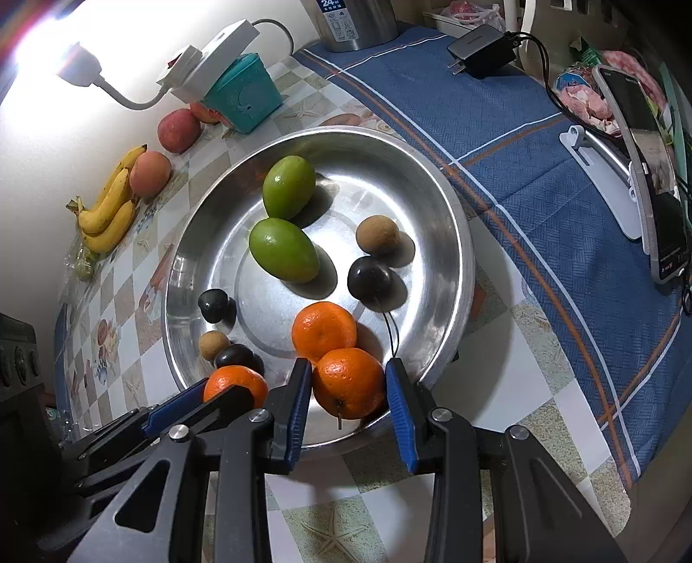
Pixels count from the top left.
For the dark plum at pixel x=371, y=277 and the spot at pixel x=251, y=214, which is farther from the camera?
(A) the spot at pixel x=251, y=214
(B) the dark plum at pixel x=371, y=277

(A) the spot at pixel x=251, y=214

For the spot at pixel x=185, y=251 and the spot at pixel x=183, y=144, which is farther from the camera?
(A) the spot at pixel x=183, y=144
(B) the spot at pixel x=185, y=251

(A) the spot at pixel x=183, y=144

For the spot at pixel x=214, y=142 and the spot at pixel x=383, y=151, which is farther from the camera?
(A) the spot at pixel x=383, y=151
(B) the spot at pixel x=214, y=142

(B) the spot at pixel x=214, y=142

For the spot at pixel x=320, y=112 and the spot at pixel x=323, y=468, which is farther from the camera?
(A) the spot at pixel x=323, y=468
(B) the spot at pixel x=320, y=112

(B) the spot at pixel x=320, y=112

